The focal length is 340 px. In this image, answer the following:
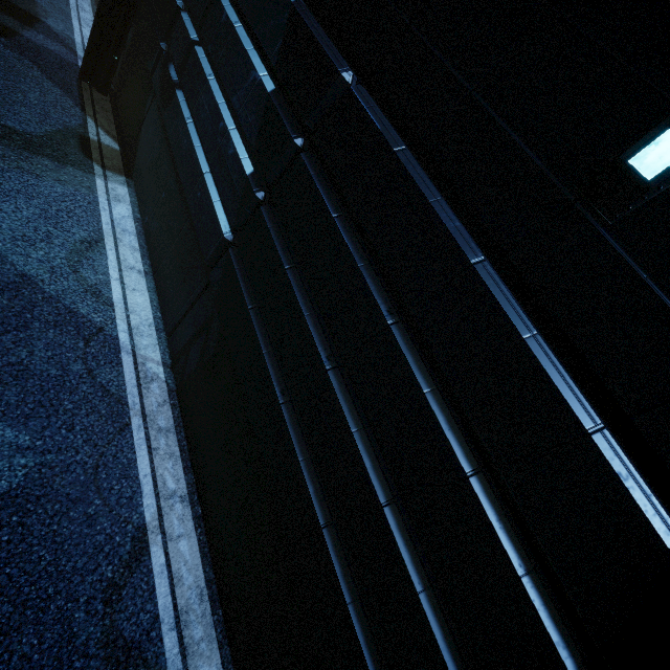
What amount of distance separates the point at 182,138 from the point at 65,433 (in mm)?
5759

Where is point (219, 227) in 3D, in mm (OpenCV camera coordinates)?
(-1923, -1784, 5570)

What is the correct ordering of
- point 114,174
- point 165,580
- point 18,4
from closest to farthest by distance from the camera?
point 165,580 < point 114,174 < point 18,4

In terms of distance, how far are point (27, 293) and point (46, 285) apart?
354 mm

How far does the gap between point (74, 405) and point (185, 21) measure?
25.9ft

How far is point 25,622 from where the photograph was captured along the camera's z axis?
12.9 feet

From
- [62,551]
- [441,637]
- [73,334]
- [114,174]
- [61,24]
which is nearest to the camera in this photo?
[441,637]

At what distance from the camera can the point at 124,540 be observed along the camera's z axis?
4.92 m

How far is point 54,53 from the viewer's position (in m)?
9.79

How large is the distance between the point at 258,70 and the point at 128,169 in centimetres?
617

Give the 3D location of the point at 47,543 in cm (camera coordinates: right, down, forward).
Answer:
(-376, 273, 438)

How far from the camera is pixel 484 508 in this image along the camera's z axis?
267 cm

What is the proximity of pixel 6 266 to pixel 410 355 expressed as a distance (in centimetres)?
711

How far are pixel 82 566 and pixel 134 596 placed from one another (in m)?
0.82

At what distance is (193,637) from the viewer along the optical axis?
4.86m

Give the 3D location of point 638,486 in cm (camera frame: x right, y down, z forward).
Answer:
(193, 96, 214)

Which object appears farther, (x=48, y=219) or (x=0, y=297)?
(x=48, y=219)

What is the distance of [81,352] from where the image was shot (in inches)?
233

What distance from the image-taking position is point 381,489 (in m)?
3.33

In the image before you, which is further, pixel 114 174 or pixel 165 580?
pixel 114 174

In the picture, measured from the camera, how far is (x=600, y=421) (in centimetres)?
230

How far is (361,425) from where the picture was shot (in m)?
3.59
